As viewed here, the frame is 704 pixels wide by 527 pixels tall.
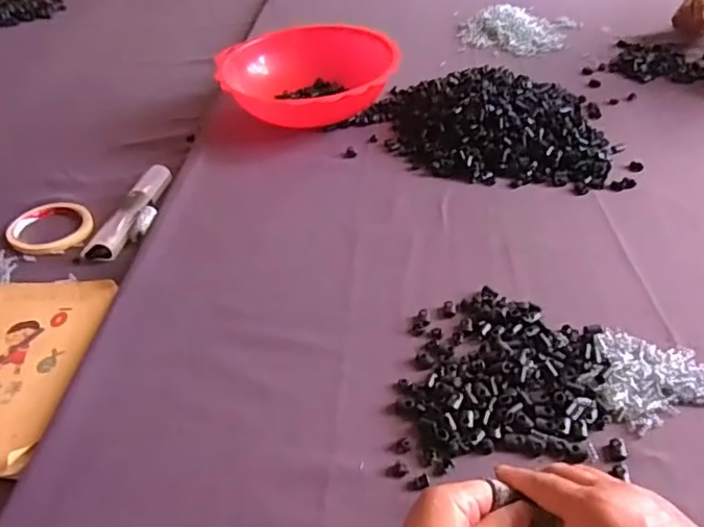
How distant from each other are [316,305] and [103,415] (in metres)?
0.206

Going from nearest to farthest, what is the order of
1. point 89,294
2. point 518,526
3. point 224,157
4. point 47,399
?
point 518,526, point 47,399, point 89,294, point 224,157

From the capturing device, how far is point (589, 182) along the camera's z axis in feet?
2.292

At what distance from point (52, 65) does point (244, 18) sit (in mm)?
374

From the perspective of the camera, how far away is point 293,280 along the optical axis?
600 mm

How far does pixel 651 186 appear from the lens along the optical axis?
0.687m

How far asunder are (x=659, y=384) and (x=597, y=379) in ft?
0.159

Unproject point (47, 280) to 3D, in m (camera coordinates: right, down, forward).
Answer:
(-0.333, 0.019, 0.656)

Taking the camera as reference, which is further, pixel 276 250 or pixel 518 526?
pixel 276 250

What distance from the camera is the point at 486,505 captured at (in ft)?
1.210

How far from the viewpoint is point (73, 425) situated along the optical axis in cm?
48.8

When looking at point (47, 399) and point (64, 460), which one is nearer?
point (64, 460)

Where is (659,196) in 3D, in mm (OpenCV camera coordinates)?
(345, -76, 674)

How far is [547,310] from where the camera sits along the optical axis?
0.556 m

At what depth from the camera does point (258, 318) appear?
22.45 inches

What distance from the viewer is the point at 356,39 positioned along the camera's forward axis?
2.960ft

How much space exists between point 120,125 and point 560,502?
2.625 ft

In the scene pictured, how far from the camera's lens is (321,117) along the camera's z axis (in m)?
0.766

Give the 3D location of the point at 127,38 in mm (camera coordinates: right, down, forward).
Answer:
(-446, -449, 1188)

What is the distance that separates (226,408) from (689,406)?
0.371 m

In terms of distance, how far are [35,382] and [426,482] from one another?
36.0 cm

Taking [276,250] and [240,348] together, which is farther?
[276,250]

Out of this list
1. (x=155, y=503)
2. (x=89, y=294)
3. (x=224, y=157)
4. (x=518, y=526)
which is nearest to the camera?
(x=518, y=526)
